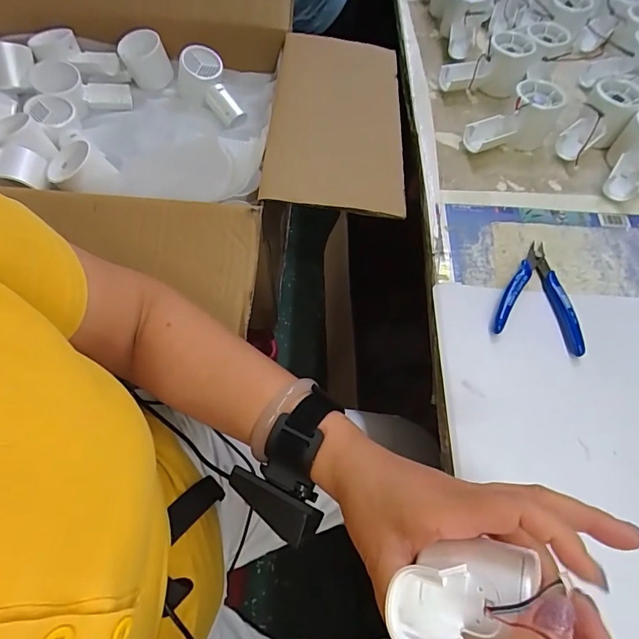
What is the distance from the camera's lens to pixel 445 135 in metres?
0.52

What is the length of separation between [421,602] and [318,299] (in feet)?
3.46

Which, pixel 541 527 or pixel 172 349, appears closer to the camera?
pixel 541 527

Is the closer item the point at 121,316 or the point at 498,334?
the point at 121,316

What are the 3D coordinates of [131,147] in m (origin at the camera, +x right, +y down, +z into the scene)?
(-0.245, -0.223, 0.536)

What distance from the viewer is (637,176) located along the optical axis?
1.561 feet

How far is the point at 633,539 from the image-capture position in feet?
0.74

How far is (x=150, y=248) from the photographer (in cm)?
41.4

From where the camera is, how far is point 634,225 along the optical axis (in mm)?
460

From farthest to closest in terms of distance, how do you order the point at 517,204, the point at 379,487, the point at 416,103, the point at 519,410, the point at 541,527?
1. the point at 416,103
2. the point at 517,204
3. the point at 519,410
4. the point at 379,487
5. the point at 541,527

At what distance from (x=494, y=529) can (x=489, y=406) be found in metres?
0.15

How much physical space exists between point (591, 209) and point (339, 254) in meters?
0.60

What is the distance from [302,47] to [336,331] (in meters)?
0.66

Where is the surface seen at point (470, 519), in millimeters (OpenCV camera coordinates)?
(80, 107, 227)

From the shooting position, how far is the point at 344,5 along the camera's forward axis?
98.4 cm

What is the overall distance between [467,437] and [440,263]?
173 mm

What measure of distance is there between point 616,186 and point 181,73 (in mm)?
556

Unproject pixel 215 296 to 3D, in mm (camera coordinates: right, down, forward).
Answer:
(-101, -22, 403)

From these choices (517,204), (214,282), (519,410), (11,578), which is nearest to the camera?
(11,578)

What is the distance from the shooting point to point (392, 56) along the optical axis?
58.0 cm

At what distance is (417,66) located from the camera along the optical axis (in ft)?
1.92

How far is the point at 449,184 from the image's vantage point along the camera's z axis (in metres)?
0.47

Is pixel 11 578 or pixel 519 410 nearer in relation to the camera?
pixel 11 578
